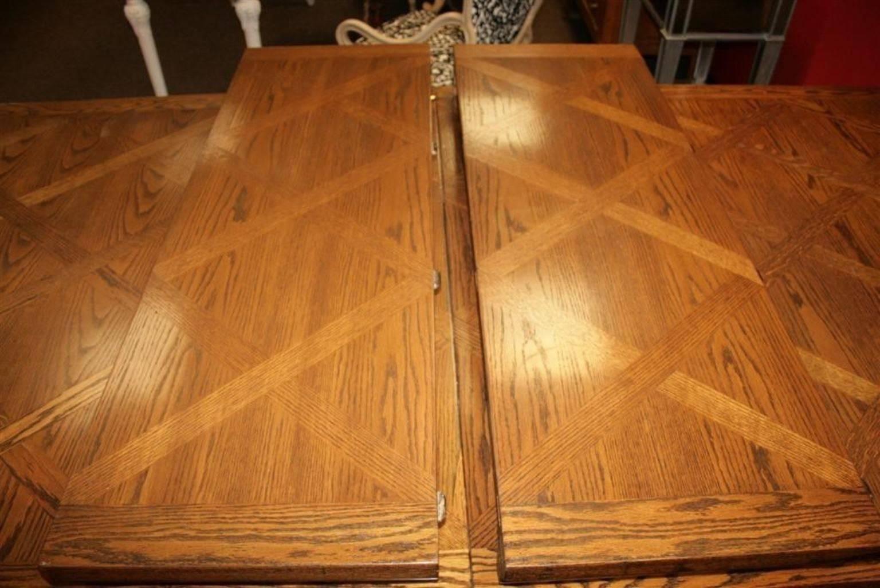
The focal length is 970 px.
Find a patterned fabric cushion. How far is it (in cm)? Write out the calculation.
Location: (434, 42)
Edge pixels: (397, 18), (454, 63)
Size in the image = √((454 − 397)² + (63 − 18)²) = 73 px
Physical size ≈ 28.0 cm
Distance = focal length × physical size / size in the image = 970 × 28.0 / 73 = 372.1 cm
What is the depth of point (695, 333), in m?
2.249
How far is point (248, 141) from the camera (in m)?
2.691
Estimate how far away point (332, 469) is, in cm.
206.6
